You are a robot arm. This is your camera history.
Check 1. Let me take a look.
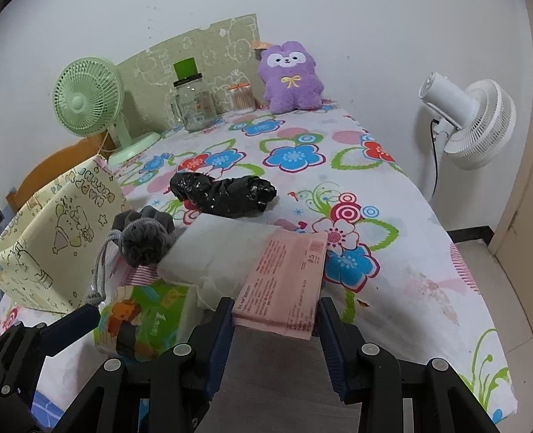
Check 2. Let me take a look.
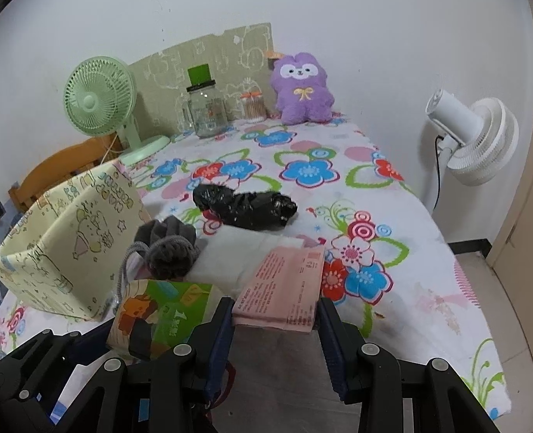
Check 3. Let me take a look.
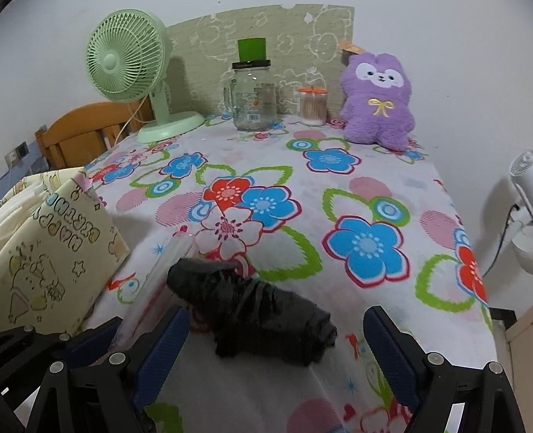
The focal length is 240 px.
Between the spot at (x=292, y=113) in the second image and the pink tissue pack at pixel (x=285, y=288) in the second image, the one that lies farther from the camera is the spot at (x=292, y=113) in the second image.
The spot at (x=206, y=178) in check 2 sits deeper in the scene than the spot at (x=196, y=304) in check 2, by 243 millimetres.
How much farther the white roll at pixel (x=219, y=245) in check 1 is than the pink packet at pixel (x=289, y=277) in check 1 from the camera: 44 millimetres.
